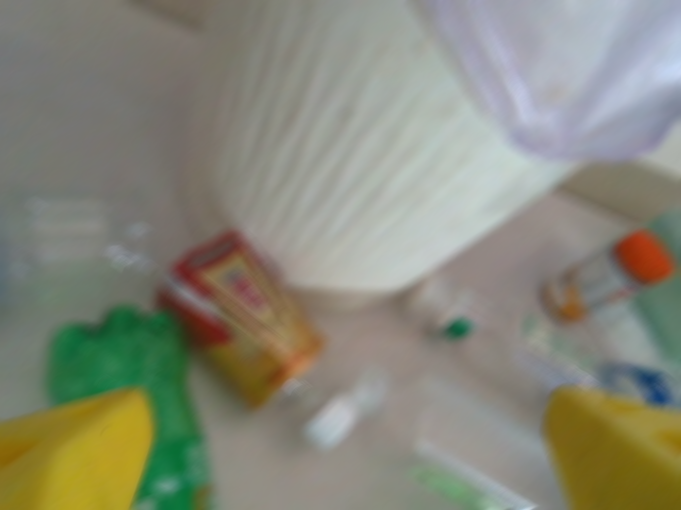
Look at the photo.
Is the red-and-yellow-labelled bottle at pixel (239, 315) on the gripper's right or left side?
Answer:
left
